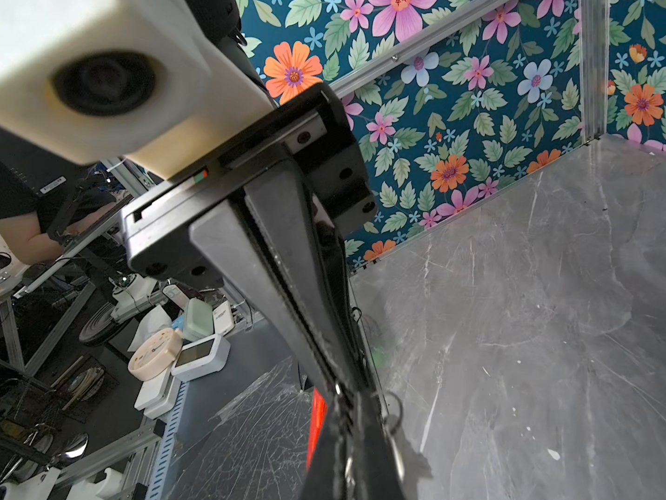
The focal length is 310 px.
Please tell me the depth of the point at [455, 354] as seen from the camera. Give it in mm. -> 544 mm
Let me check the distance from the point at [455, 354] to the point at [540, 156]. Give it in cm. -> 58.8 cm
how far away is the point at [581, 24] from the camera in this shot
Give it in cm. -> 64.4 cm
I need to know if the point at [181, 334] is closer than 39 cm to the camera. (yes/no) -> no
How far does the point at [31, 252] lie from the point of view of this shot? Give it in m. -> 0.919 m
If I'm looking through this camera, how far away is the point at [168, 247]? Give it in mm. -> 122 mm
